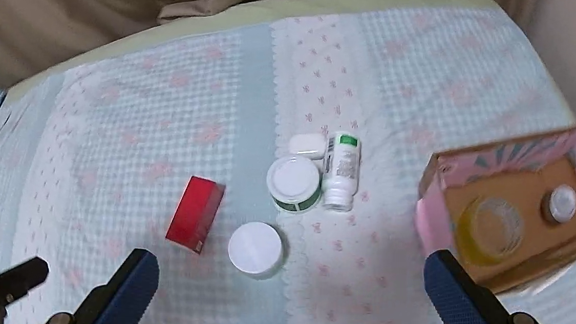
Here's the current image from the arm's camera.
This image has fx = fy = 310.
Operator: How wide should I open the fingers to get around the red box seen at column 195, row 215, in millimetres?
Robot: 57
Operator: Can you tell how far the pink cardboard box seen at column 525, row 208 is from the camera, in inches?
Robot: 14.9
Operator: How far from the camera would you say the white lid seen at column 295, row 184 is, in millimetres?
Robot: 408
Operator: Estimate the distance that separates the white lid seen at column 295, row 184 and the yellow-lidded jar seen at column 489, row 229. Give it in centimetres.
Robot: 28.1
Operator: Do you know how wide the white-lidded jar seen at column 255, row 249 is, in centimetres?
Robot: 7.0
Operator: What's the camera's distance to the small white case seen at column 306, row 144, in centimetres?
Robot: 48.2
